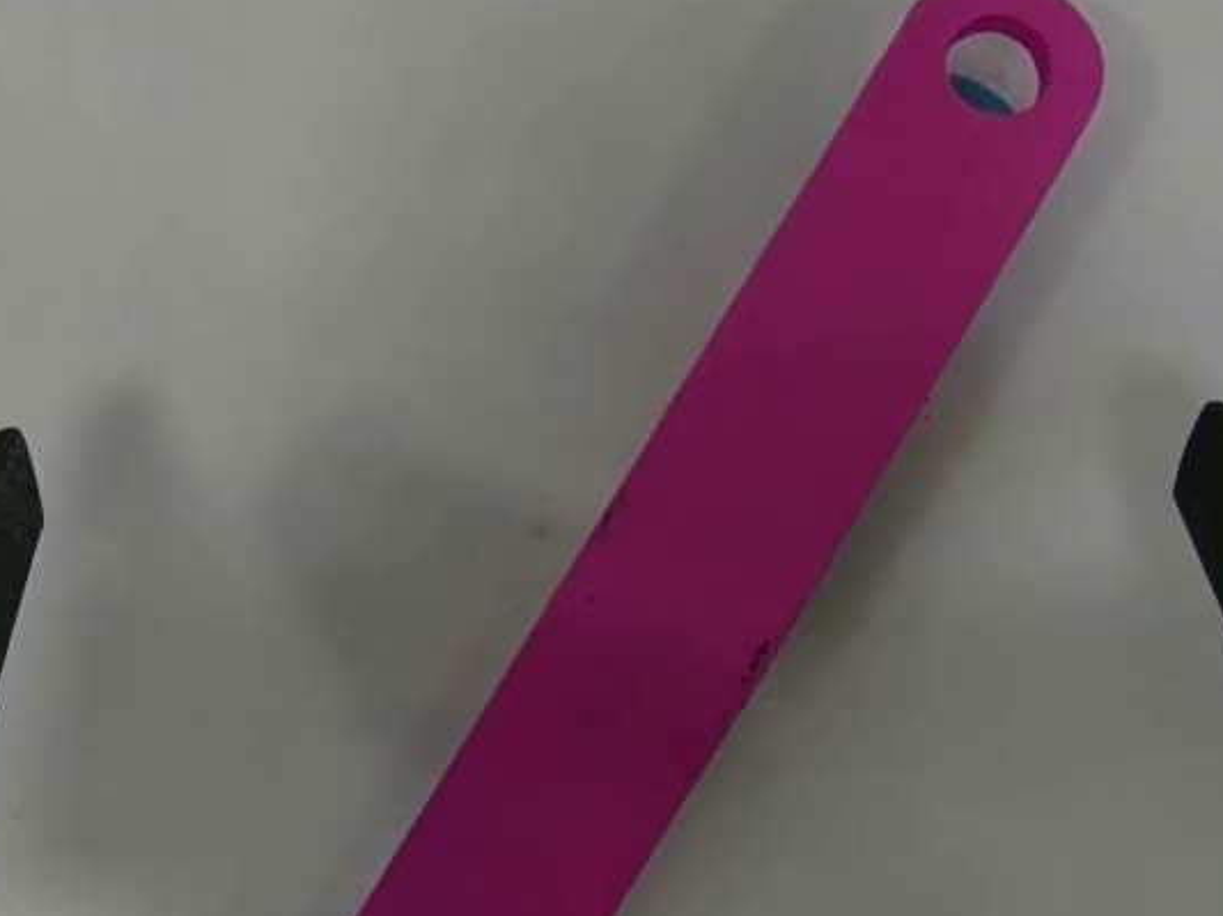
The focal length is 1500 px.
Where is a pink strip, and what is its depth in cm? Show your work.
Location: (632, 676)
Edges: (585, 544), (771, 658)
Size in pixels = sqrt((771 - 585)**2 + (658 - 544)**2) = 218 px
True size ~ 1.9 cm
Depth = focal length * true size / size in pixels = 1500 * 1.9 / 218 = 13.1 cm
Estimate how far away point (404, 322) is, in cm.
14.9
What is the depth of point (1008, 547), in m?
0.143
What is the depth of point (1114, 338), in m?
0.144
